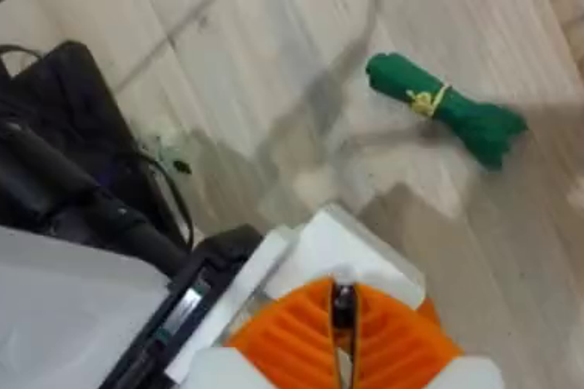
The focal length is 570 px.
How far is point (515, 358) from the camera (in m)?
0.384
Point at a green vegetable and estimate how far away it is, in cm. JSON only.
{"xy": [443, 101], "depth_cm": 33.7}
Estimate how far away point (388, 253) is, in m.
0.219
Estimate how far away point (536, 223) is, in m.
0.360
